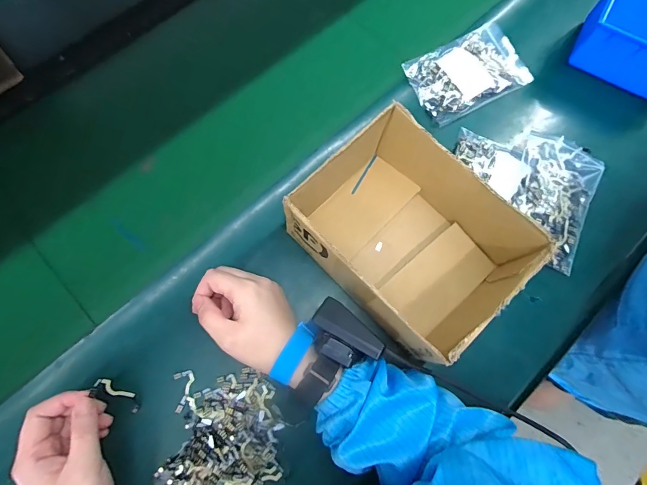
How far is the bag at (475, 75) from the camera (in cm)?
47.7
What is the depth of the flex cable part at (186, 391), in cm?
37.5
